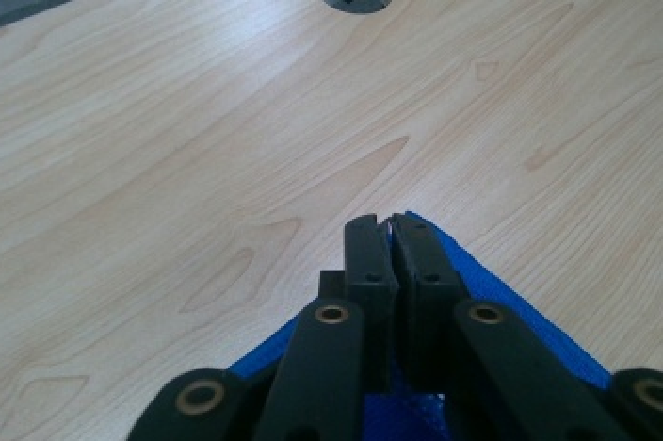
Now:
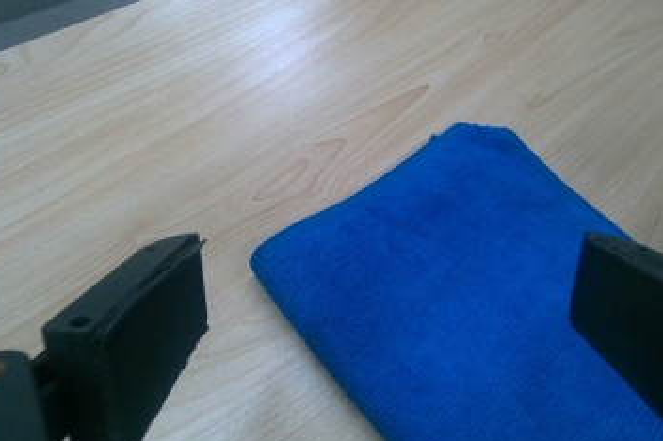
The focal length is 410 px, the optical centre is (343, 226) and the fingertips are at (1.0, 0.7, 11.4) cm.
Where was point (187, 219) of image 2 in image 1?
[92, 344]
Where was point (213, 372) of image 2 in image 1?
out of view
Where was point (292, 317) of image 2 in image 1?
out of view
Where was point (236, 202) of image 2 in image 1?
[158, 316]
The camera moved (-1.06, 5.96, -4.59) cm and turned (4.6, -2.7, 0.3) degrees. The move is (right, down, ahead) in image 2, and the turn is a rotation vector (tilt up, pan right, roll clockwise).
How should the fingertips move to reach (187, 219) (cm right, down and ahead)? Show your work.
Match in image 1: (92, 344)
Lens distortion: small
Without the rotation = (92, 344) rotated by (-4.6, 2.7, -0.3) degrees = (112, 378)
Shift in y = 378 - 219 = 159 px
Pixels from centre = 378 - 226 = 152 px
Depth = (focal length · move down - pixels from centre · move ahead) / shift = (410 · 5.96 - 152 · (-4.59)) / 159 = (2443.6 - (-697.68)) / 159 = 3141.28 / 159 = 19.8 cm
Right of the camera = (x - centre x) · depth / focal length = (187 - 343) · 19.8 / 410 = -7.5 cm
Down from the camera = (y - centre y) · depth / focal length = (219 - 226) · 19.8 / 410 = -0.3 cm
Offset = (right, down, depth) - fingertips = (-7.5, -0.3, 19.8) - (1.0, 0.7, 11.4) = (-8.5, -1.0, 8.4) cm
If I closed now, would that point be between the fingertips? no
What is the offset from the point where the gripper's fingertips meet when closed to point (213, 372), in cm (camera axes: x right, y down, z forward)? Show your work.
Match in image 1: out of view, so can't triangulate
Depth by eye ≈ 16.1 cm
Right of the camera = (x - centre x) · depth / focal length = (213 - 343) · 16.1 / 410 = -5.1 cm
Down from the camera = (y - centre y) · depth / focal length = (372 - 226) · 16.1 / 410 = 5.7 cm
Offset = (right, down, depth) - fingertips = (-5.1, 5.7, 16.1) - (1.0, 0.7, 11.4) = (-6.1, 5.0, 4.7) cm
If I closed now, would that point be between the fingertips? no
